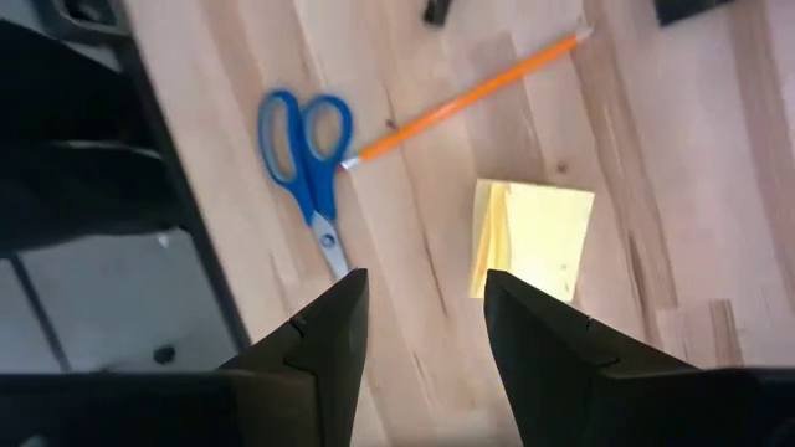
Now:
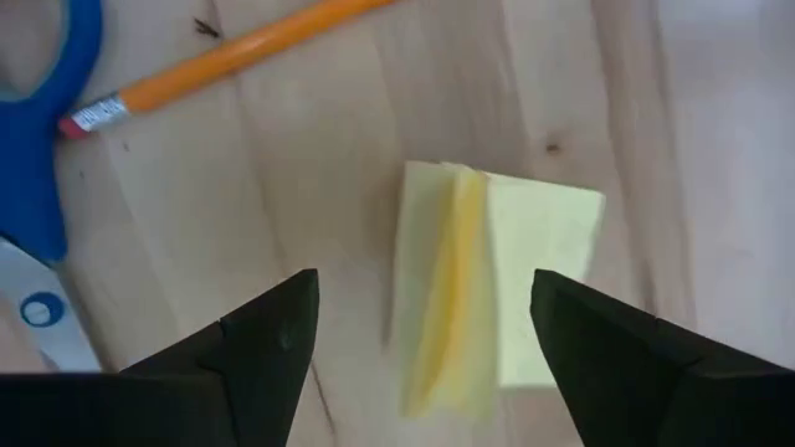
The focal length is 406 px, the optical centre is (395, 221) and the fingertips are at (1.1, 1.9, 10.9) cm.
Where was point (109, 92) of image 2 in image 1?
[353, 152]
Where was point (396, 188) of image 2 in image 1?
[473, 191]
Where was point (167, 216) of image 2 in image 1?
[374, 205]
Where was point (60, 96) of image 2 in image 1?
[336, 156]
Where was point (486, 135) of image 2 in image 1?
[521, 164]
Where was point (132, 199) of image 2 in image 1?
[360, 197]
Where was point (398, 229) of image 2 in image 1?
[474, 210]
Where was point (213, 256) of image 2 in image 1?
[391, 223]
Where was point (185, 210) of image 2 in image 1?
[381, 202]
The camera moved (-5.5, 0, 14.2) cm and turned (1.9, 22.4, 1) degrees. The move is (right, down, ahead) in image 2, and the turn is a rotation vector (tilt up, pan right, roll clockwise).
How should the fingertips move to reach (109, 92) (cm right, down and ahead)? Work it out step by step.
In image 1: (353, 152)
Lens distortion: small
Without the rotation = (353, 152) rotated by (-1.9, -22.4, -1) degrees = (176, 160)
Shift in y = 160 - 92 = 68 px
Pixels from centre = 160 - 221 = -61 px
Depth = (focal length * move down - pixels from centre * move ahead) / shift = (406 * 0 - (-61) * 14.2) / 68 = (0 - (-866.2)) / 68 = 866.2 / 68 = 12.7 cm
Right of the camera ≈ -9.1 cm
Down from the camera ≈ -4.1 cm
From the fingertips = (right, down, depth) - fingertips = (-9.1, -4.1, 12.7) - (1.1, 1.9, 10.9) = (-10.2, -6.0, 1.8) cm
Between the fingers? no
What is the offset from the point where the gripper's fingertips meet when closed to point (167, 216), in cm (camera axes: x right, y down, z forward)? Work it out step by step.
In image 1: (374, 205)
Lens distortion: small, but the shift is too small to rely on once the turn is undone
Estimated depth ≈ 12.8 cm
Right of the camera = (x - centre x) * depth / focal length = (167 - 395) * 12.8 / 406 = -7.2 cm
Down from the camera = (y - centre y) * depth / focal length = (216 - 221) * 12.8 / 406 = -0.2 cm
From the fingertips = (right, down, depth) - fingertips = (-7.2, -0.2, 12.8) - (1.1, 1.9, 10.9) = (-8.3, -2.1, 1.9) cm
Between the fingers? no
